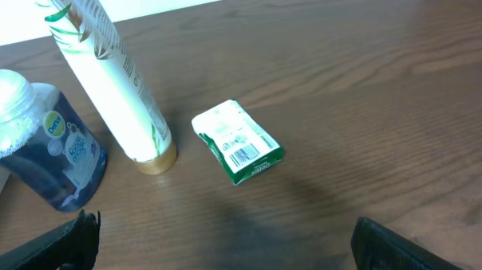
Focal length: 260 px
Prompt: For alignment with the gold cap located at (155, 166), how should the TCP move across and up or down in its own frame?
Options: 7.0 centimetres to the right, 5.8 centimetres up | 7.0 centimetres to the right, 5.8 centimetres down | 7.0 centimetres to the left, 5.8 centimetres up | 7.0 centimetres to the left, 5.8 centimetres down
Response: 7.0 centimetres to the left, 5.8 centimetres down

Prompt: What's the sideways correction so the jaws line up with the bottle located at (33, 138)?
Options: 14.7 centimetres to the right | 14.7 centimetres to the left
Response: 14.7 centimetres to the left

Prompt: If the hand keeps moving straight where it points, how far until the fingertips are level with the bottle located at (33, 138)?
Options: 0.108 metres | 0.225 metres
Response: 0.108 metres

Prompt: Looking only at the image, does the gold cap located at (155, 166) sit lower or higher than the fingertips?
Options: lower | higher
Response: higher

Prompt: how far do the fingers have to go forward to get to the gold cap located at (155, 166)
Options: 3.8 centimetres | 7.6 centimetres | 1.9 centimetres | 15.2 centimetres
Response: 15.2 centimetres

